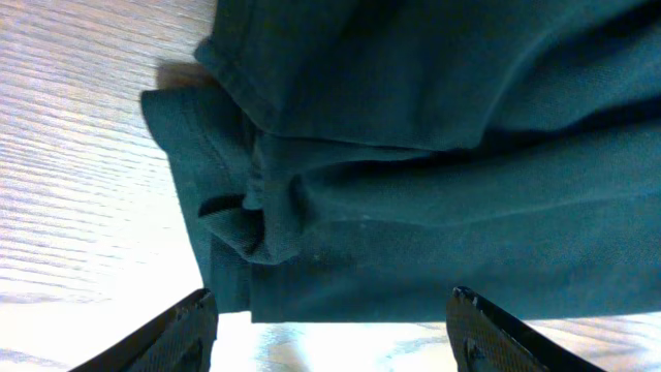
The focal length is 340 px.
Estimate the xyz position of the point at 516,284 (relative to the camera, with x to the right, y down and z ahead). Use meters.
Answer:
(0.112, 0.060, 0.203)

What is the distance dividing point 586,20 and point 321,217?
0.436ft

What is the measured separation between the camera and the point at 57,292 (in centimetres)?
18.3

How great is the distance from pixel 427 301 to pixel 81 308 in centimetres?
20.0

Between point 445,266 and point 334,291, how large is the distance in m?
0.066

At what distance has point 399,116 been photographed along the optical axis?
120 mm

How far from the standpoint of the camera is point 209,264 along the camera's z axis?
0.565 ft

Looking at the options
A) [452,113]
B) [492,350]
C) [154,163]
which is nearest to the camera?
[492,350]

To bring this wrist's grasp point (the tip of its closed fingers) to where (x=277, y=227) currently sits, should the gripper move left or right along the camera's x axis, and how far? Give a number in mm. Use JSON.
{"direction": "left", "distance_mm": 21}

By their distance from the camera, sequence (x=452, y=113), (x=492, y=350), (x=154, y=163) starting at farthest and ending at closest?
(x=154, y=163) > (x=452, y=113) > (x=492, y=350)

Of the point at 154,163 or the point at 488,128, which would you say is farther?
the point at 154,163

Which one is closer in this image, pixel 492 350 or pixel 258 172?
pixel 492 350

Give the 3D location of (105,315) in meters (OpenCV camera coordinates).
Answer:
(-0.133, 0.076, 0.194)

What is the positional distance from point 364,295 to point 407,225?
51 millimetres

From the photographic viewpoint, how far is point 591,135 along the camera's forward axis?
0.138 metres

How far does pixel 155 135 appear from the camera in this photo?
0.133m

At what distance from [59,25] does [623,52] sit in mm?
215

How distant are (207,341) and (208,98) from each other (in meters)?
0.086

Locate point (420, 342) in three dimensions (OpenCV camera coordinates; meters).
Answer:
(0.061, 0.108, 0.231)

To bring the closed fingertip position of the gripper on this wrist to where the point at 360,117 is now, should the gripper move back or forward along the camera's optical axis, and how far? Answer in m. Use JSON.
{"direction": "forward", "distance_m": 0.021}

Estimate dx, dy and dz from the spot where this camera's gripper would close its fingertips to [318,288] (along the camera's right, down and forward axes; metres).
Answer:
(-0.007, 0.023, 0.092)

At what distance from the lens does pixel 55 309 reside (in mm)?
188

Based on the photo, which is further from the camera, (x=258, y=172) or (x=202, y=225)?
(x=202, y=225)

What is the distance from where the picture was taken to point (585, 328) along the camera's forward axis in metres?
0.241

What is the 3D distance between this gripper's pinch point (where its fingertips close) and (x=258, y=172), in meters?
0.057

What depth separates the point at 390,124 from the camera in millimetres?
120

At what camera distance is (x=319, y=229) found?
17.1cm
